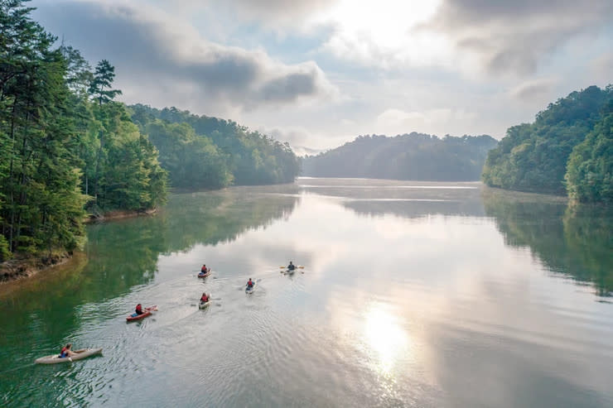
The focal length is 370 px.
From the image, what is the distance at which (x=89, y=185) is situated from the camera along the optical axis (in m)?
54.7

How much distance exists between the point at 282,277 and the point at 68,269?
17.4 m

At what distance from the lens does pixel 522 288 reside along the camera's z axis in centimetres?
2697

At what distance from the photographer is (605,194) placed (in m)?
79.3

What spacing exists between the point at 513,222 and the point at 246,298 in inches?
2041

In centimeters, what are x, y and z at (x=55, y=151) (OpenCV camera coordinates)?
(-1901, -402, 2836)

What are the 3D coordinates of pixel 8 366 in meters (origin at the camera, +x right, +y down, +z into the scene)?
(-12.09, 6.59, 15.17)

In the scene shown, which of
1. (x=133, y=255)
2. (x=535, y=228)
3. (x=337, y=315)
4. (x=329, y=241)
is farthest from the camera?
(x=535, y=228)

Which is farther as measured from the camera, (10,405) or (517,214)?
(517,214)

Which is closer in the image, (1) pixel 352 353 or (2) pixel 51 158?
(1) pixel 352 353

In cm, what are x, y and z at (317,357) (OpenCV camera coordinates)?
(49, 680, 1650)

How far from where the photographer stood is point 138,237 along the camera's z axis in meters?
44.8

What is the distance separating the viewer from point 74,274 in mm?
29016

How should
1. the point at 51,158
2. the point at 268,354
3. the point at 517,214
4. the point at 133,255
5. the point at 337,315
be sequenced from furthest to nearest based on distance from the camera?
the point at 517,214 > the point at 133,255 > the point at 51,158 > the point at 337,315 > the point at 268,354

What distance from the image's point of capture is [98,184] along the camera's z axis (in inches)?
2156

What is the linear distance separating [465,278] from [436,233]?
20430 millimetres

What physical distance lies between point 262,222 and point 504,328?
140ft

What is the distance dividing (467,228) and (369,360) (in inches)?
1680

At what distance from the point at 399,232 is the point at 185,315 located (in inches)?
1388

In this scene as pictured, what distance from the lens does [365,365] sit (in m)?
16.0

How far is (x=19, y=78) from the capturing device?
83.9 ft

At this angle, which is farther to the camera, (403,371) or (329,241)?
(329,241)

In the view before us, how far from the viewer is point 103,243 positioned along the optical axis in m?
40.6
